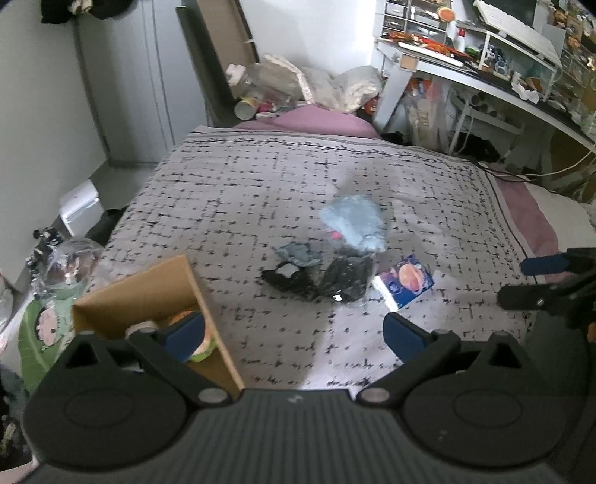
The distance from the camera to point 256,137 is 57.9cm.
Out of point 102,204 and point 211,180, the one further from the camera is point 102,204.
Between point 102,204 and point 314,164, the distance is 119.6cm.
